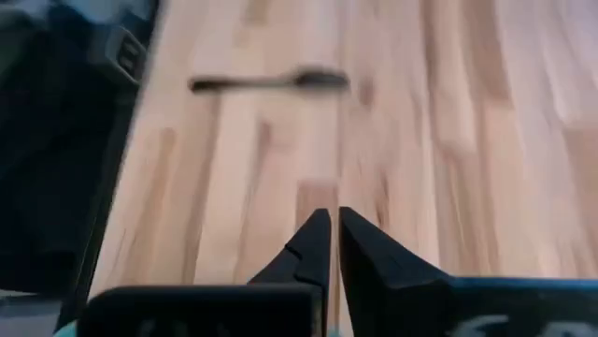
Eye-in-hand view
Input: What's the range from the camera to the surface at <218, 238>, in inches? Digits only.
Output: 11.2
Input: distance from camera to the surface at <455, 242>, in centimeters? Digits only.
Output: 27.6
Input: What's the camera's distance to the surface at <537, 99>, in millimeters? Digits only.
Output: 319
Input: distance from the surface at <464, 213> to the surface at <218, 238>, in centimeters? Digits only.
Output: 23.3
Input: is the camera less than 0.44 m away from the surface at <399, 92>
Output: Yes.
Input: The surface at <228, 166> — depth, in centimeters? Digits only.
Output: 30.9
